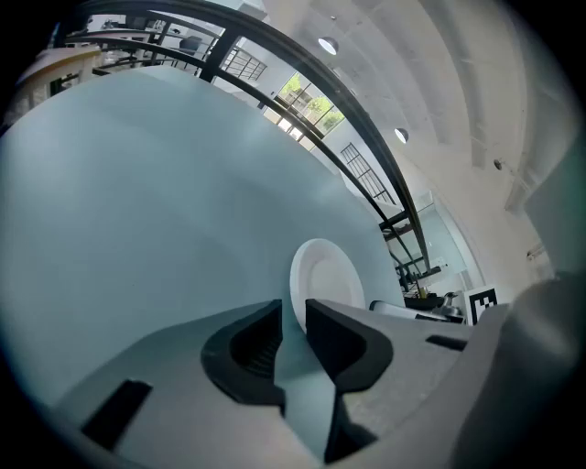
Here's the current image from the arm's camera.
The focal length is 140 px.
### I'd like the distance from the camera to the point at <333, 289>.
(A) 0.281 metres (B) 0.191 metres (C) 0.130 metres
(B)

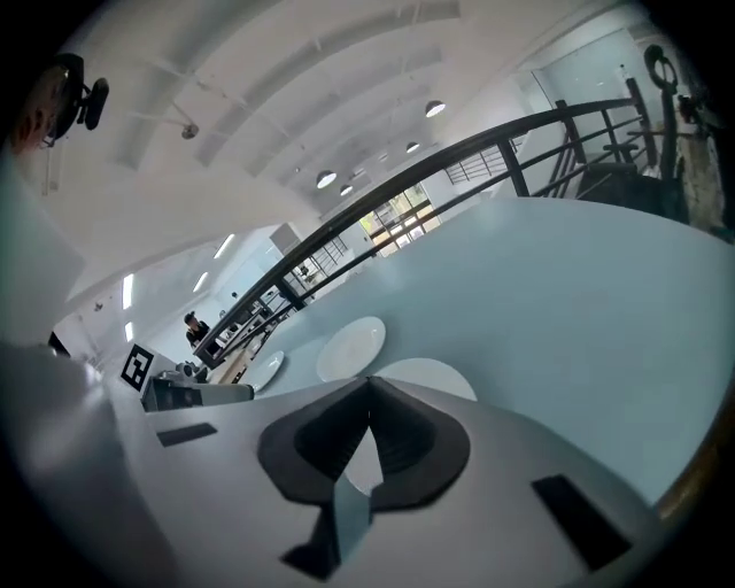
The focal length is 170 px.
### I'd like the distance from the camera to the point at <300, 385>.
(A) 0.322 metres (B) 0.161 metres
(A)

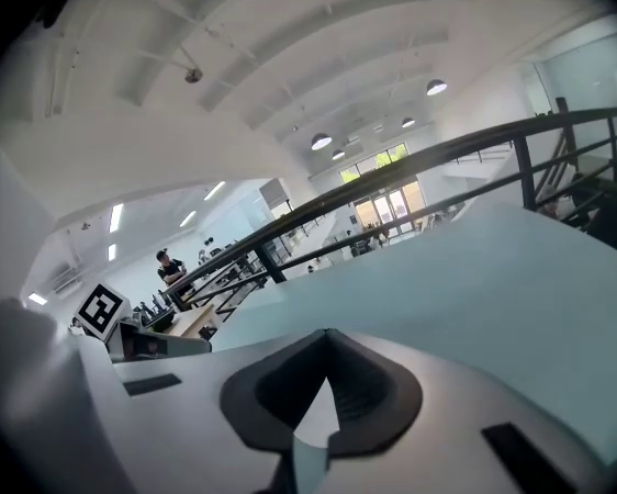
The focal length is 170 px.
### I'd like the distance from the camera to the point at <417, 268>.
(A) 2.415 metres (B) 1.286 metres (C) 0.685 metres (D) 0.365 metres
(D)

